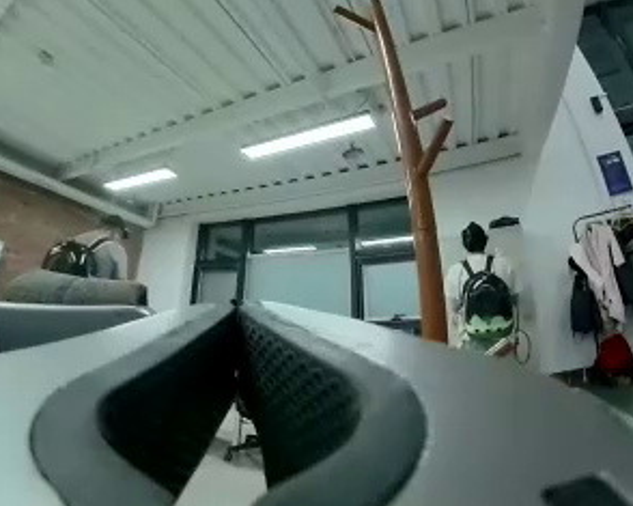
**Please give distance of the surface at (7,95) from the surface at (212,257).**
370 cm

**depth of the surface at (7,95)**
214 cm

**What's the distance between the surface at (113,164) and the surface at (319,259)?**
294 cm

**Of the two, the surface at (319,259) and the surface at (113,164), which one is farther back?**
the surface at (319,259)

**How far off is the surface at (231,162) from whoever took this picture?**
385 cm

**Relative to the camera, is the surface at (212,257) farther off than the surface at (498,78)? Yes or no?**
yes

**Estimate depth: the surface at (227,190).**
473 cm

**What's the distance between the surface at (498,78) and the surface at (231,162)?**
304 cm

